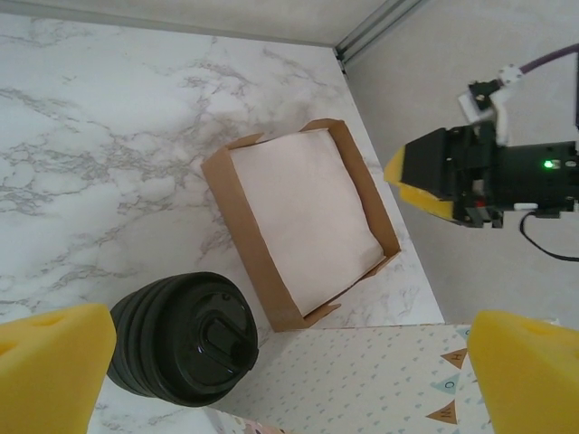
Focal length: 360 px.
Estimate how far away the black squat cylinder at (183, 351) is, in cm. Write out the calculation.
Actual size ≈ 8.2 cm
Edge pixels: (180, 404), (188, 274)
Size in the image = sqrt((188 - 180)^2 + (404 - 274)^2) = 130 px
Distance = focal length * actual size / size in the image = 360 * 8.2 / 130 = 22.7 cm
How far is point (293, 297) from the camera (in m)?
0.388
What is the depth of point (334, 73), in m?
0.614
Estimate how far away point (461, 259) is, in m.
0.636
